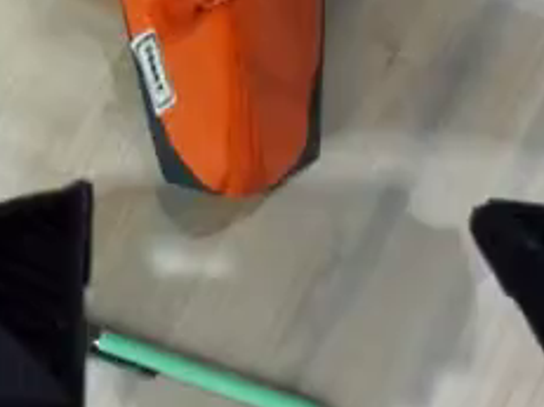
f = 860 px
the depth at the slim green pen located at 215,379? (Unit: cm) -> Roughly 41.8 cm.
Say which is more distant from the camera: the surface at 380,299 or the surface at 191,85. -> The surface at 380,299.
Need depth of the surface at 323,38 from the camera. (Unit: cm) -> Roughly 42.9 cm.
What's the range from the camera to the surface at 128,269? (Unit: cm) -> Roughly 42.5 cm.
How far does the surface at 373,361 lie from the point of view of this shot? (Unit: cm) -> Roughly 43.3 cm.
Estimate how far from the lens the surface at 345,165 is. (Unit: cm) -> Roughly 44.1 cm.
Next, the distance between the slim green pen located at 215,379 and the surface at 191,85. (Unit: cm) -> Roughly 14.3 cm.
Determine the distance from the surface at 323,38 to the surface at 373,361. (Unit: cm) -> Roughly 15.7 cm.
